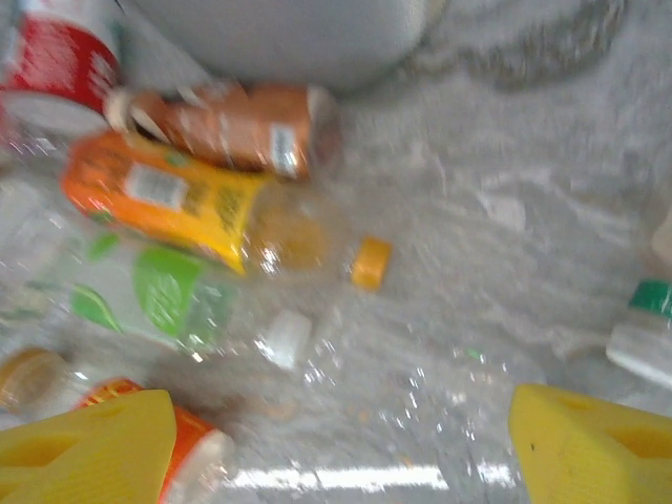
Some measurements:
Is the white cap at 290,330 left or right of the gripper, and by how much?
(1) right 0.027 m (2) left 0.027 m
(2) left 0.027 m
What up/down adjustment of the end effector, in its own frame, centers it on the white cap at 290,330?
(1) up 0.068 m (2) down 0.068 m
(2) down 0.068 m
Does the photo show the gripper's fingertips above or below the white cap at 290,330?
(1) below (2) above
(1) below
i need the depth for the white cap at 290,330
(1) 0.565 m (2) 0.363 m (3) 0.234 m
(3) 0.234 m
